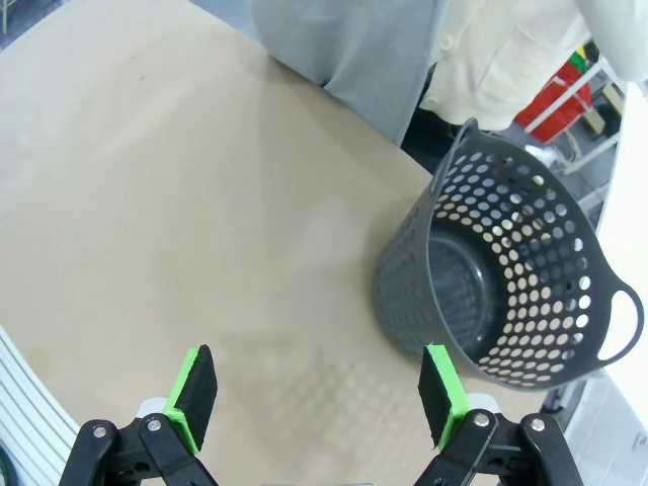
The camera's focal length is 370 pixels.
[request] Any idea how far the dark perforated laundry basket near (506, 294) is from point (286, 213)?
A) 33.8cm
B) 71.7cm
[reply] A)
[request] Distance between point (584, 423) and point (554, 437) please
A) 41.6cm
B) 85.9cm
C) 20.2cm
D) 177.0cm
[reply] D)
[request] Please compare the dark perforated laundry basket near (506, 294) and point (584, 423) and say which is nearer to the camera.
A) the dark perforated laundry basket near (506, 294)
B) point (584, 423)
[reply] A)
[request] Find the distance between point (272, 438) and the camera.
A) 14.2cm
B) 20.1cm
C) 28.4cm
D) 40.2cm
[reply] D)
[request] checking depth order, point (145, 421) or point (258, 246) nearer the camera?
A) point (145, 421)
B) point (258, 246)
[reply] A)
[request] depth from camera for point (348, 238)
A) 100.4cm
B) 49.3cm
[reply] B)
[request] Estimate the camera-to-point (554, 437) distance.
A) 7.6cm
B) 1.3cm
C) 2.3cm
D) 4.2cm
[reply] A)
